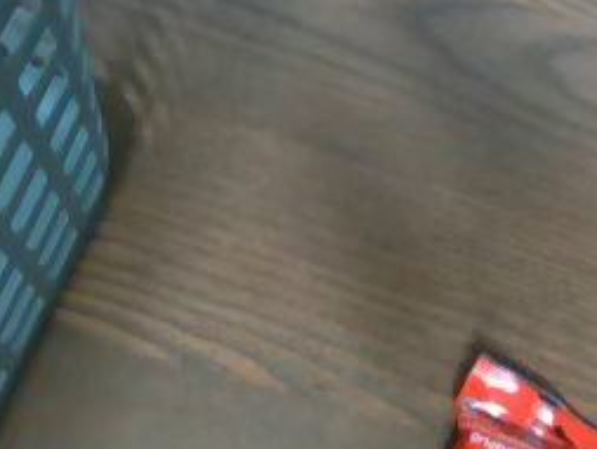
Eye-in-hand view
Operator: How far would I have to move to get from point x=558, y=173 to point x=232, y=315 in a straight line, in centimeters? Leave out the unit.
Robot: 21.4
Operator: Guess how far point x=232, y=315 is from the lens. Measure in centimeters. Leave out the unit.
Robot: 43.1
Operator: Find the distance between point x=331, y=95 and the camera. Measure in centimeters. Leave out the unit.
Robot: 48.3
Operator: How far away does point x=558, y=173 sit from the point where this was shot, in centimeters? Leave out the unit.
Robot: 46.1
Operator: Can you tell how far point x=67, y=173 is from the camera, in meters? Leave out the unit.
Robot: 0.355
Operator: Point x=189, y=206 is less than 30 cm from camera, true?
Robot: no
